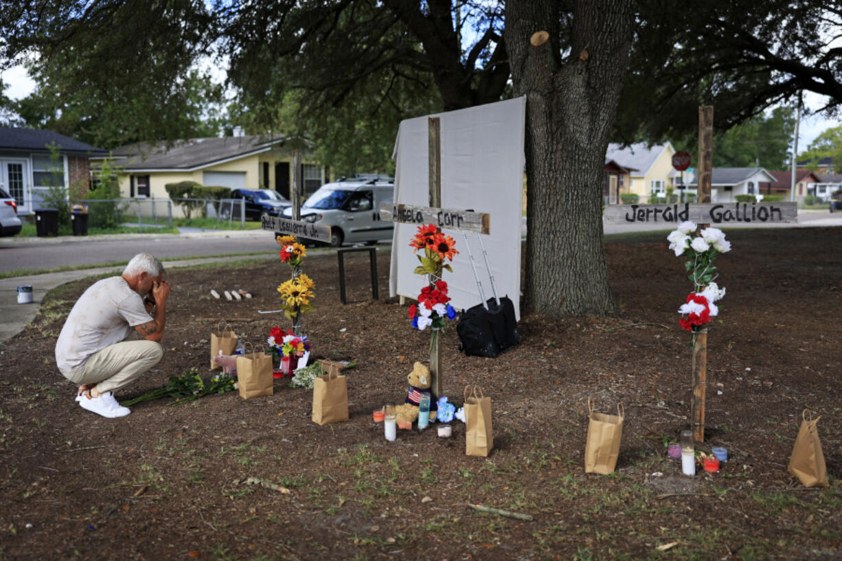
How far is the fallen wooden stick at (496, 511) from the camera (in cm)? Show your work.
Edge pixels: (467, 505), (533, 518)
Actual span ≈ 34.7 cm
Span in the image = √((533 - 467)² + (518 - 505)²) = 67 px
Focal length ≈ 710 px
Distance = focal length × actual span / span in the image = 710 × 34.7 / 67 = 367.7 cm
